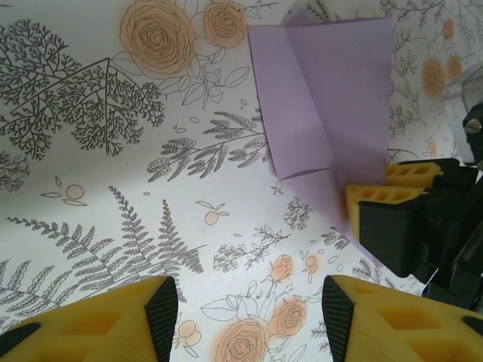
Give the straight-line distance between the paper at <322, 75> and the tool tip. Use cm. No need to be exact.

16 cm

